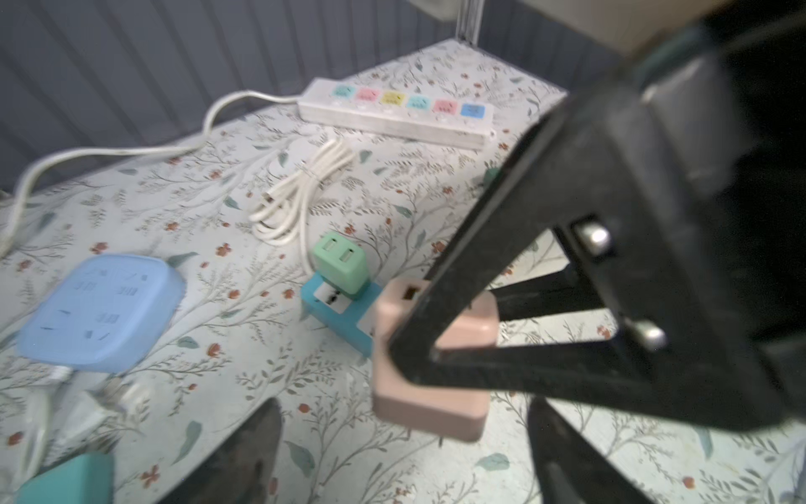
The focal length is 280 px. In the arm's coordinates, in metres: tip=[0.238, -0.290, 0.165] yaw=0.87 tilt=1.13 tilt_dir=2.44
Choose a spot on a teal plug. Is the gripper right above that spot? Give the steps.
Teal plug: at (340, 258)
Going straight down, the gripper lands at: (401, 418)
Offset right in the picture ~ -0.048 m
Offset up in the picture ~ 0.118 m
Picture right, in the arm's axes = (cos(yaw), sin(yaw)) = (cos(0.87), sin(0.87)) = (0.645, 0.764)
Picture up, in the arm's axes = (-sin(yaw), cos(yaw)) = (-0.764, 0.645)
Move = offset right * picture right + offset up * picture up = -0.048 * (0.645, 0.764) + 0.118 * (-0.764, 0.645) = (-0.121, 0.039) m
Goal = tip + move = (0.238, -0.290) + (-0.121, 0.039) = (0.117, -0.251) m
Distance to move = sqrt((-0.121)**2 + 0.039**2) = 0.127 m
Lined up (within 0.02 m)? 0.127 >= 0.02, so no
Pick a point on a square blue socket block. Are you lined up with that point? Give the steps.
Square blue socket block: at (471, 111)
Going straight down, the gripper lands at: (401, 418)
Offset right in the picture ~ 0.108 m
Offset up in the picture ~ 0.401 m
Picture right, in the arm's axes = (cos(yaw), sin(yaw)) = (cos(0.87), sin(0.87)) = (0.645, 0.764)
Picture up, in the arm's axes = (-sin(yaw), cos(yaw)) = (-0.764, 0.645)
Move = offset right * picture right + offset up * picture up = 0.108 * (0.645, 0.764) + 0.401 * (-0.764, 0.645) = (-0.237, 0.341) m
Goal = tip + move = (0.238, -0.290) + (-0.237, 0.341) = (0.001, 0.051) m
Distance to move = sqrt((-0.237)**2 + 0.341**2) = 0.415 m
Lined up (within 0.02 m)? 0.415 >= 0.02, so no
